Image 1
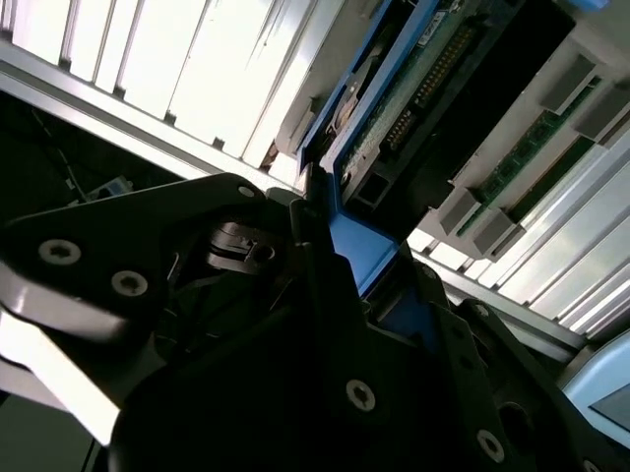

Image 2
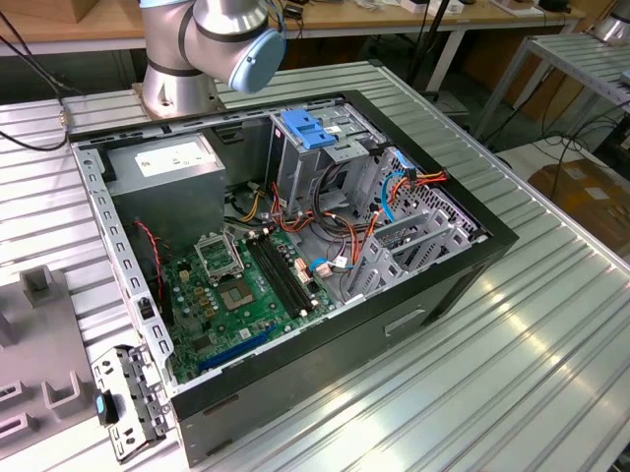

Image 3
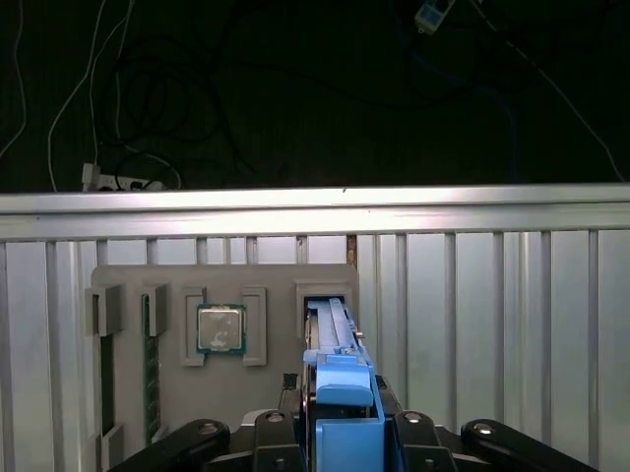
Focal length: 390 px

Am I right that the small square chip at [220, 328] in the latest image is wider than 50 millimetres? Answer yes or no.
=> no
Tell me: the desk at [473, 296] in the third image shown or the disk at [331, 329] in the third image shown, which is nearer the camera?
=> the disk
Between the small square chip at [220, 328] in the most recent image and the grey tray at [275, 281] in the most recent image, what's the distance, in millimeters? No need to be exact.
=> about 53 millimetres
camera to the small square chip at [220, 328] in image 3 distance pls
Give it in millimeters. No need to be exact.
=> about 292 millimetres
